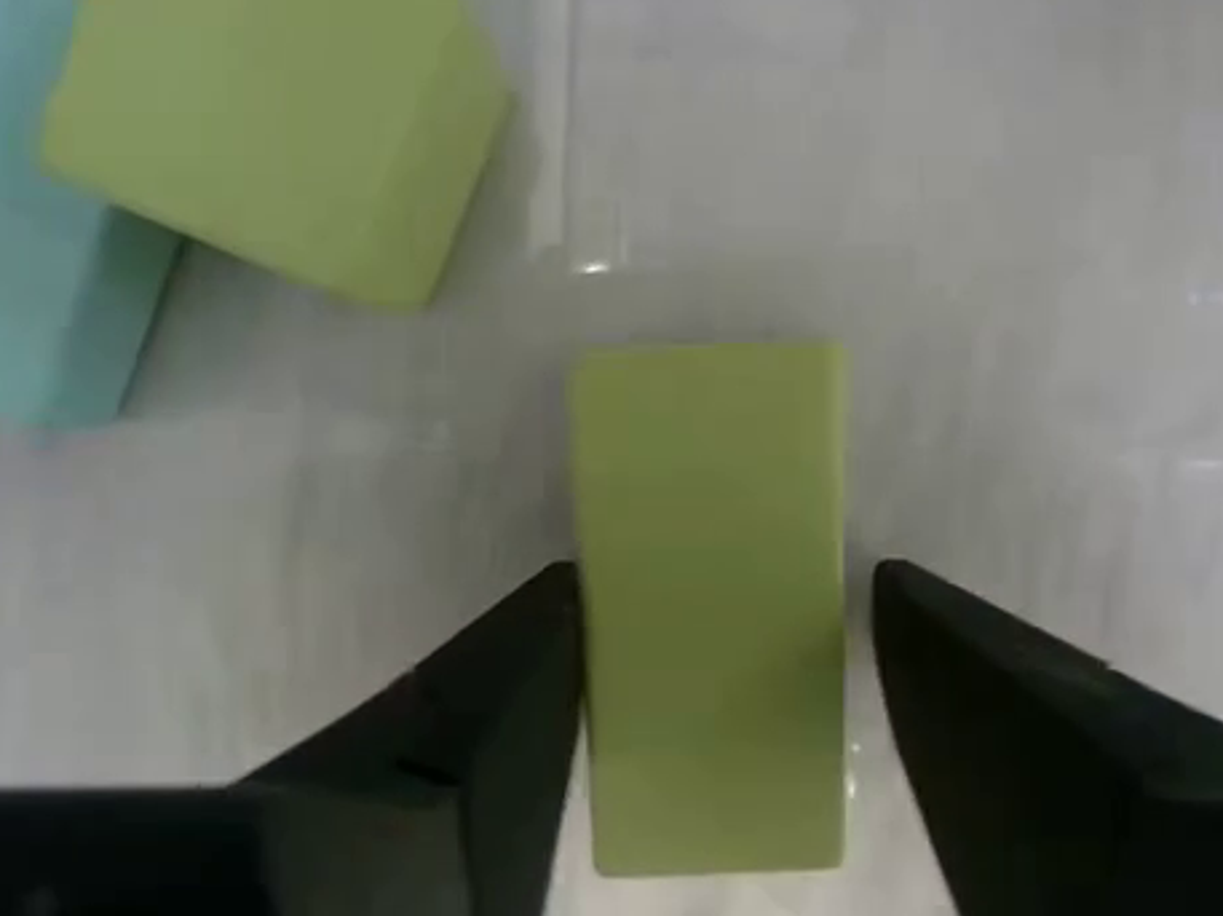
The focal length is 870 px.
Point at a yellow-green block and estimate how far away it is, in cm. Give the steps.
Location: (710, 421)
Endpoints: (709, 346), (709, 871)
Apparent size = 871 - 346 = 525 px
Actual size ~ 5.9 cm
Depth = focal length * actual size / apparent size = 870 * 5.9 / 525 = 9.8 cm
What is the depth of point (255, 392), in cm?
11.0
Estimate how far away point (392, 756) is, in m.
0.061
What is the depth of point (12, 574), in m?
0.113
